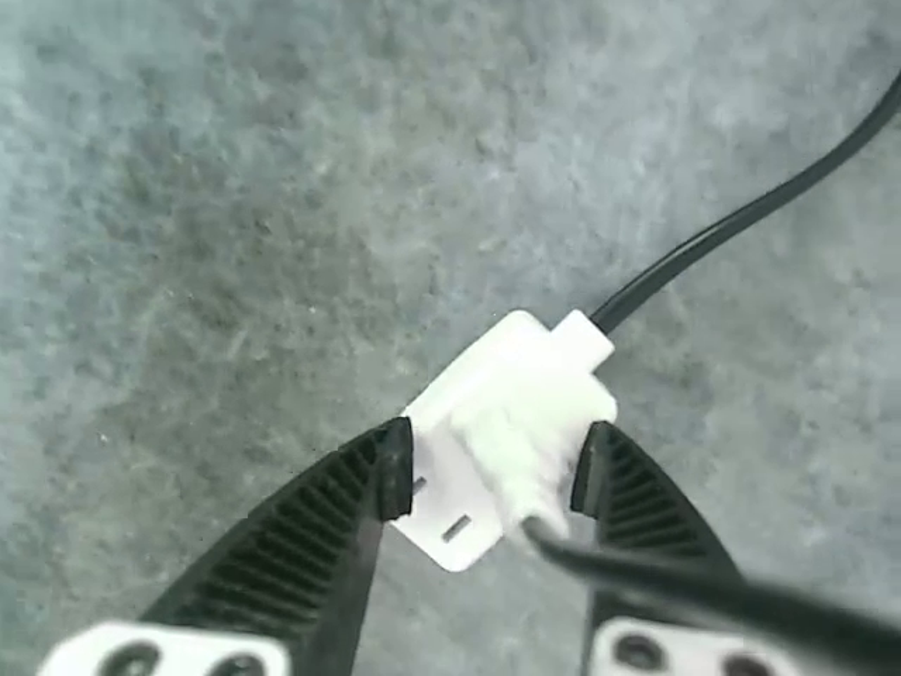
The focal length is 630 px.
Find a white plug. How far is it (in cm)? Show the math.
Location: (501, 423)
Edges: (414, 542), (611, 345)
Size in the image = sqrt((611 - 414)^2 + (542 - 345)^2) = 279 px
Real size ≈ 5.7 cm
Depth = focal length * real size / size in the image = 630 * 5.7 / 279 = 12.9 cm
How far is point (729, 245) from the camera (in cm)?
12.9
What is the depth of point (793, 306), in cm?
13.2
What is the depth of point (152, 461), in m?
0.145
